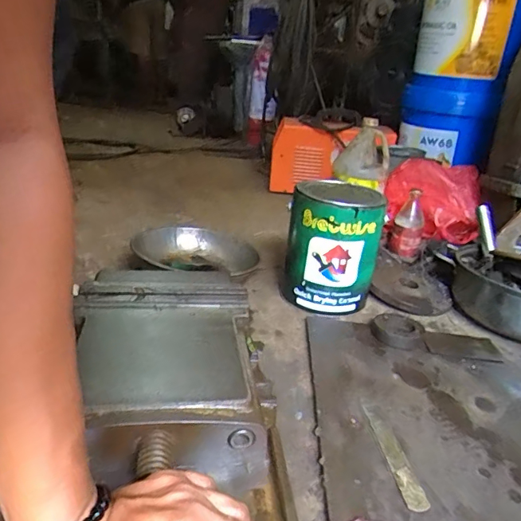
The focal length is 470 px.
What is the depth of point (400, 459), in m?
0.53
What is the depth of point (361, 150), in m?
1.23
